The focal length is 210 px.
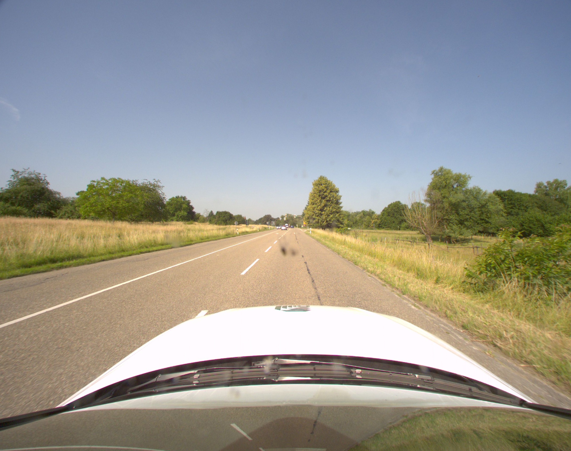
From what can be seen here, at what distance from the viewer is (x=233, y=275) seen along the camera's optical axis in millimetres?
6421

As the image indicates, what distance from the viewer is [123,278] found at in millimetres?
6116

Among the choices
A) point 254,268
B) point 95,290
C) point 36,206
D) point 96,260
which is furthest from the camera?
point 36,206

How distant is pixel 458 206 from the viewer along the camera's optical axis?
4665 centimetres

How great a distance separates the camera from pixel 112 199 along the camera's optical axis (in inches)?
1217

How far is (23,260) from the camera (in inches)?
329

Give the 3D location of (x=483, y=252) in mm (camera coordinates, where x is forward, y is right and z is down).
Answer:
(5734, 5212, 758)

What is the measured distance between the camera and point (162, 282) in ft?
18.9

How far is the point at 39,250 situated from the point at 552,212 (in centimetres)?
10461

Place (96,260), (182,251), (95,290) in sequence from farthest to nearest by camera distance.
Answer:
1. (182,251)
2. (96,260)
3. (95,290)

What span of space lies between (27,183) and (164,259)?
63.6 m

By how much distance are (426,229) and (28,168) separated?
293 ft

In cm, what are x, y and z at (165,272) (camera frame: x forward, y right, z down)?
(699, -406, 155)

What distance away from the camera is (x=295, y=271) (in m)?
7.08

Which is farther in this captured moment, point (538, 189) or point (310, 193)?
point (538, 189)

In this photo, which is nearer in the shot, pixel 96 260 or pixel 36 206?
pixel 96 260

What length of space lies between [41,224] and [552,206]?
110610 mm

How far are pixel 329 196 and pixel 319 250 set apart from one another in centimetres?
3956

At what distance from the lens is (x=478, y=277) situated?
537 cm

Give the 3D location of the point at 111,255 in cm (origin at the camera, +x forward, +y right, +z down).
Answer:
(1021, -850, 147)

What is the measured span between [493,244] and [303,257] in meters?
6.61

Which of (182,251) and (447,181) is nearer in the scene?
(182,251)

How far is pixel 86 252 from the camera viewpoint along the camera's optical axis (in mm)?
11103
